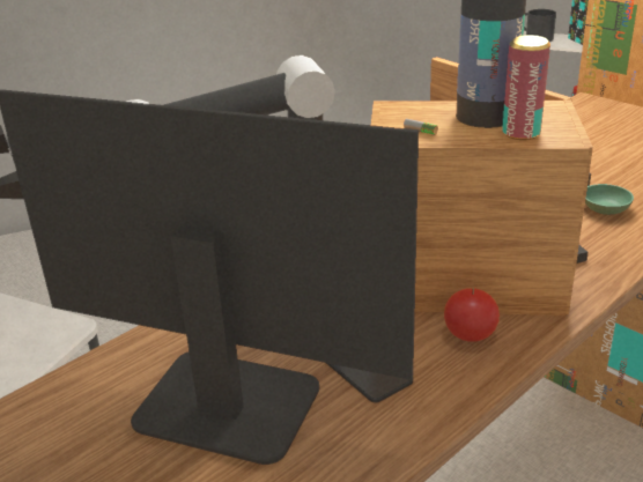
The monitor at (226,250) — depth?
92.9 cm

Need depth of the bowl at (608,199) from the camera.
151.1 cm

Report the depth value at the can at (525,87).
106.0 cm

